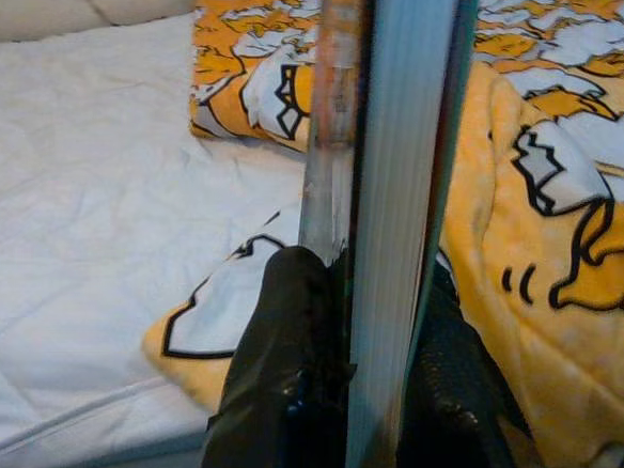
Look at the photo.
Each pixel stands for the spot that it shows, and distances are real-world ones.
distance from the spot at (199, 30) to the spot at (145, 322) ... 834mm
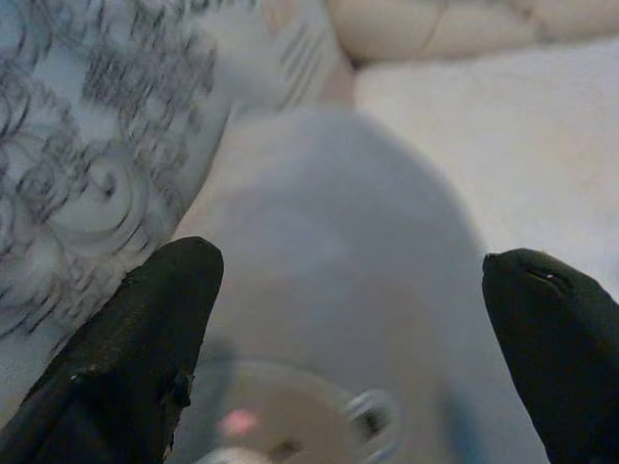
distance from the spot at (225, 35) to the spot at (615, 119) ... 603mm
